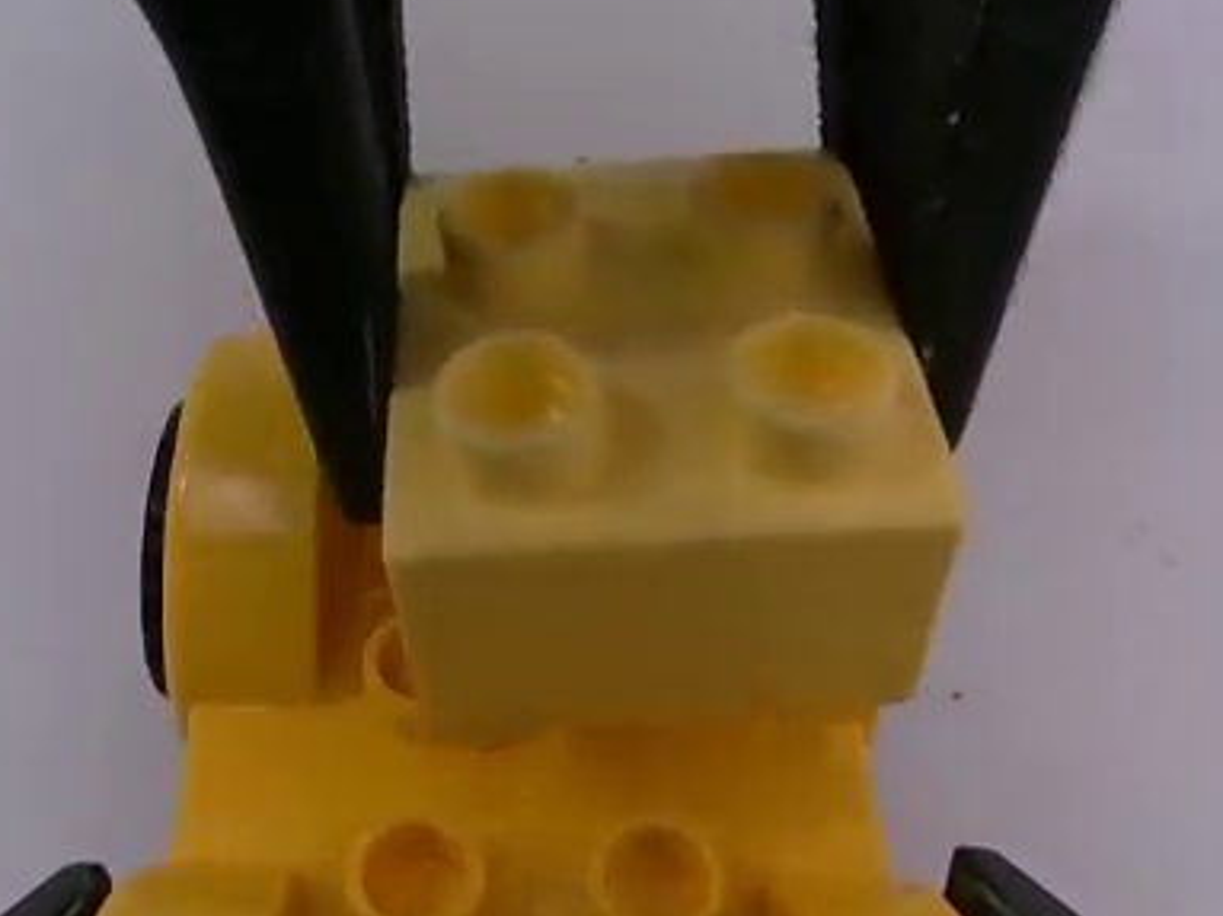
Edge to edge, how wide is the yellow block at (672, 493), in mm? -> I'd put it at 34 mm.
